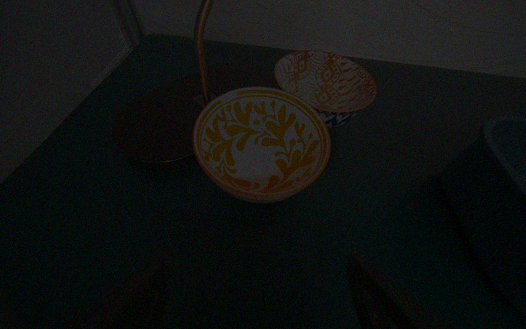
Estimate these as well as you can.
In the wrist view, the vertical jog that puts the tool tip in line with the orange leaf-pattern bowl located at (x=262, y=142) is 2.0 cm up.
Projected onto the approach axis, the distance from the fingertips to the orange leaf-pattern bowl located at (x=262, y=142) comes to 10.9 cm.
